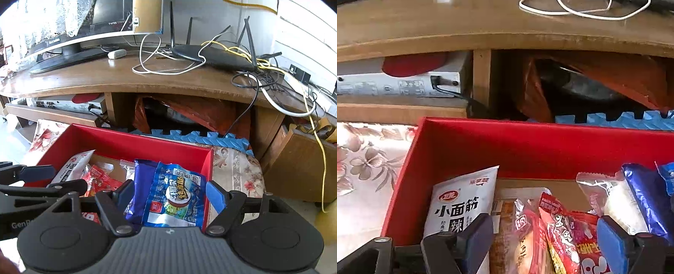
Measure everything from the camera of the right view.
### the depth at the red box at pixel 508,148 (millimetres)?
281 millimetres

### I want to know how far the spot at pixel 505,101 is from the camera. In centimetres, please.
39.5 centimetres

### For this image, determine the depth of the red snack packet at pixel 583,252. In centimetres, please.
19.0 centimetres

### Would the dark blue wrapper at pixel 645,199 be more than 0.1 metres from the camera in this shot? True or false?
True

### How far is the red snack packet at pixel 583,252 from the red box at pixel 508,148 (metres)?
0.125 metres

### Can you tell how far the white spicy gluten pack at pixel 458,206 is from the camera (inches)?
9.6 inches

